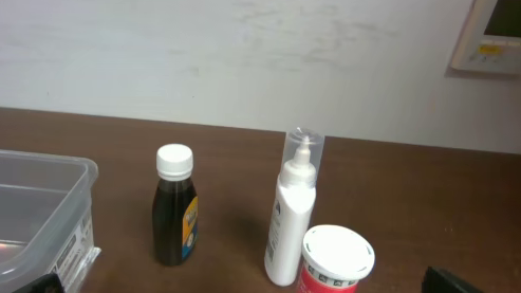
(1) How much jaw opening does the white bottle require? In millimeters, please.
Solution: 30
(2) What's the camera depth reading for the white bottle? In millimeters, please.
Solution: 270
